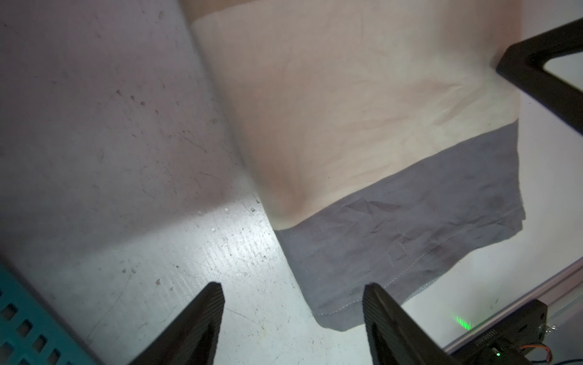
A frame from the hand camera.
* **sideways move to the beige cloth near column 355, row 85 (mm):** right by 36
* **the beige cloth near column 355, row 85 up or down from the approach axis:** up
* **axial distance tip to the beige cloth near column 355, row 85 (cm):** 6
